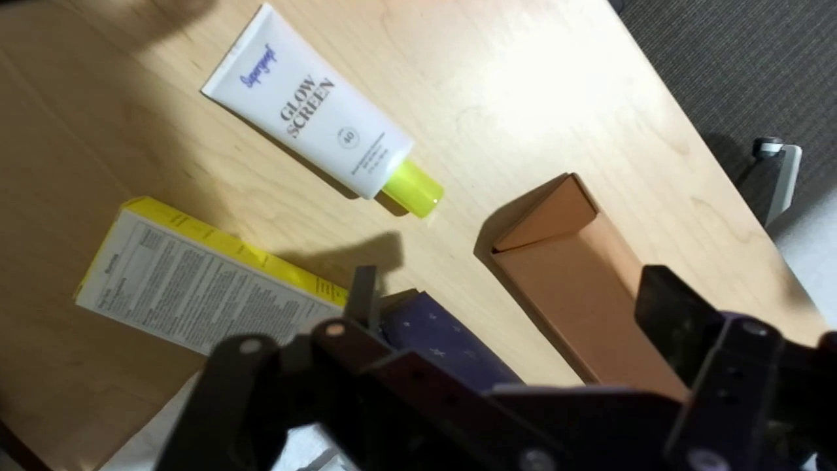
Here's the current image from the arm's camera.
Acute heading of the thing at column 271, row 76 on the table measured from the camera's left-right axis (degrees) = 39
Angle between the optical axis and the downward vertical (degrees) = 17
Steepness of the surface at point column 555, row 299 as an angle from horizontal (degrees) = 53
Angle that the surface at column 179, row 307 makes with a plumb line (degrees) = 89
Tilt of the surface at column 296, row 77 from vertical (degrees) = 77
